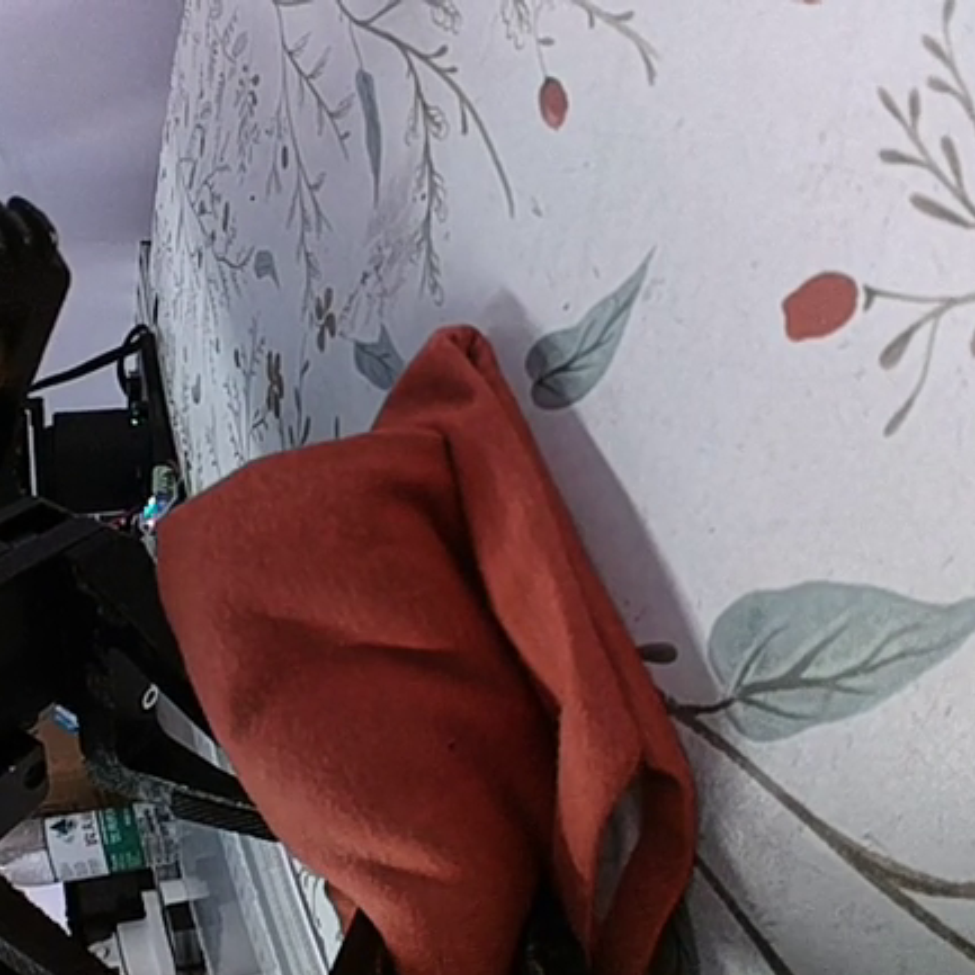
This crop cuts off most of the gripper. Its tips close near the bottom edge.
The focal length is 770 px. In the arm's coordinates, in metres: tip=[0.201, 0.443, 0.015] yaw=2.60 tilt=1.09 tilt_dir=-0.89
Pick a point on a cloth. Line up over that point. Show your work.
Cloth: pixel (424, 685)
Where the gripper would land: (554, 892)
Offset right in the picture ~ 0.003 m
Offset up in the picture ~ 0.037 m
Picture right, in the arm's axes = (cos(yaw), sin(yaw)) = (cos(2.60), sin(2.60)) = (-0.857, 0.516)
Picture up, in the arm's axes = (-sin(yaw), cos(yaw)) = (-0.516, -0.857)
Move = offset right * picture right + offset up * picture up = 0.003 * (-0.857, 0.516) + 0.037 * (-0.516, -0.857) = (-0.022, -0.030) m
New position = tip + move = (0.201, 0.443) + (-0.022, -0.030) = (0.179, 0.413) m
Length of the move = sqrt((-0.022)**2 + (-0.030)**2) = 0.037 m
Lined up already (within 0.02 m)? 0.037 >= 0.02, so no
